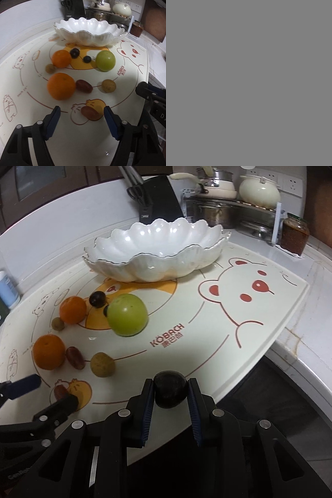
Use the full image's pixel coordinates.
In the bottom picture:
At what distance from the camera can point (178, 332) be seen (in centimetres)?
18.5

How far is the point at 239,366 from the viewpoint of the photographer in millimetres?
148

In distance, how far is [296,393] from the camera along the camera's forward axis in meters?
0.183

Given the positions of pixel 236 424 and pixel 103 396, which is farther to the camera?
pixel 103 396

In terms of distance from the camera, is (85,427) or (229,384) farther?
(229,384)

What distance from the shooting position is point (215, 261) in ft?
0.972

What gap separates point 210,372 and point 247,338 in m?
0.066

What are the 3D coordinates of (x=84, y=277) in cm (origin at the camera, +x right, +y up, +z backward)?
(-18.9, 12.8, -31.8)

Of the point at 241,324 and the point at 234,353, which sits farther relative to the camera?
the point at 241,324

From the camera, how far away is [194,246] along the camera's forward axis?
172mm

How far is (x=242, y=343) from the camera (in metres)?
0.166

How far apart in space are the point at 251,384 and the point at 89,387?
296 millimetres

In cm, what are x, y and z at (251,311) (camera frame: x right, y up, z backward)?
(11.9, 3.0, -19.6)

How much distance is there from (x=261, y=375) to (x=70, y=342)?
0.326 meters

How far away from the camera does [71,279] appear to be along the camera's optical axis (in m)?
0.328

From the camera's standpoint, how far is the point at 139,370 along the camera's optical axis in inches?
6.25

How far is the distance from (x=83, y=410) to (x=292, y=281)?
16.72 inches
